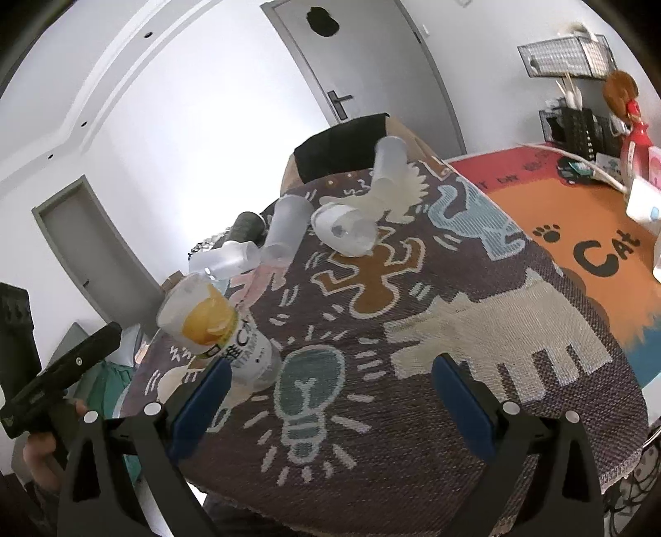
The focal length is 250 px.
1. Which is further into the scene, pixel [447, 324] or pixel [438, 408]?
pixel [447, 324]
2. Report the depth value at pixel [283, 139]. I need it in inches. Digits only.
65
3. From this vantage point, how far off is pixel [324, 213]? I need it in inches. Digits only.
15
